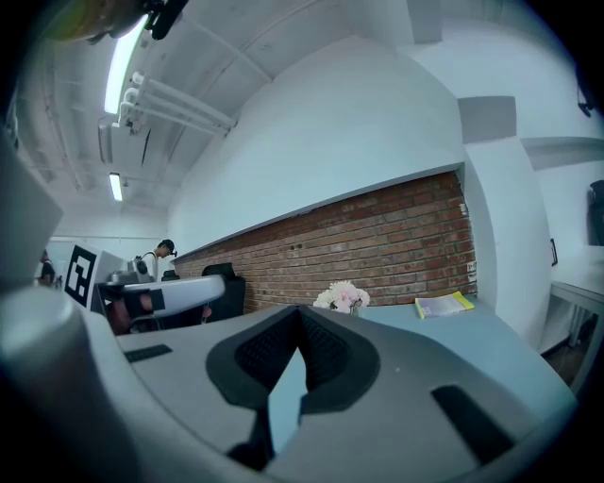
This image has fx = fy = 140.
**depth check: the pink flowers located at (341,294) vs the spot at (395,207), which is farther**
the spot at (395,207)

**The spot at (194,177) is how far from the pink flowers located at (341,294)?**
about 2.97 metres

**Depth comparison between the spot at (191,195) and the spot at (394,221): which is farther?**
the spot at (191,195)

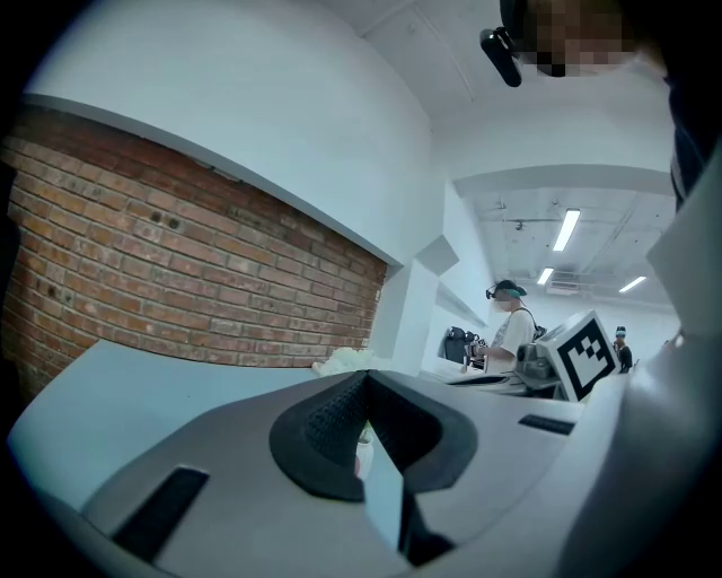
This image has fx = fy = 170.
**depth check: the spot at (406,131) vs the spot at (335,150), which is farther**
the spot at (406,131)

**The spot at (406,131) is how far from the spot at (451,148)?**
about 0.43 metres

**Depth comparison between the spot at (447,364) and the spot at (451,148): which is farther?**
the spot at (447,364)

